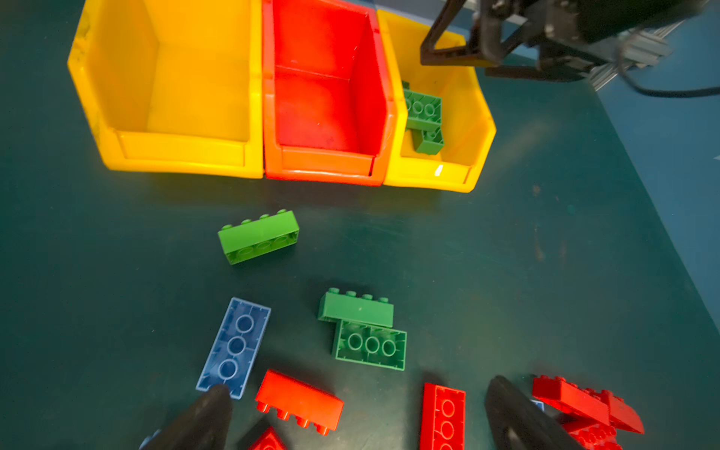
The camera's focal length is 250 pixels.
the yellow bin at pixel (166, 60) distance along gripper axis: 261 millimeters
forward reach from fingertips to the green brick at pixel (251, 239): 127 millimeters
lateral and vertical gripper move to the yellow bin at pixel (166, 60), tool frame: left by 201 millimeters, up by 123 millimeters
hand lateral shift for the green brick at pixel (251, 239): left by 86 millimeters
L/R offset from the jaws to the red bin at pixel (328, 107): left by 31 millimeters
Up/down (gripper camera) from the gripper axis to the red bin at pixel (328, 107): up
